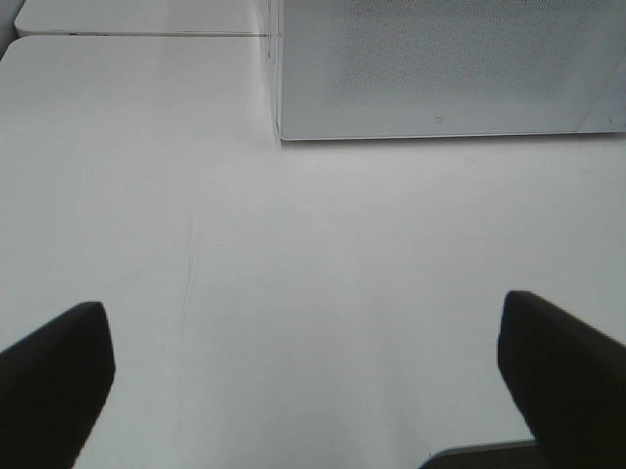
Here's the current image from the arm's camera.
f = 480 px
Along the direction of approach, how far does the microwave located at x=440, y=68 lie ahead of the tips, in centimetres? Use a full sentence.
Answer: Projected onto the approach axis, the distance from the fingertips to the microwave located at x=440, y=68 comes to 42.3 cm.
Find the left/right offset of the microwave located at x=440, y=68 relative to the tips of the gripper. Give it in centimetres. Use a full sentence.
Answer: The lateral move that lines the hand up with the microwave located at x=440, y=68 is 14.1 cm right.
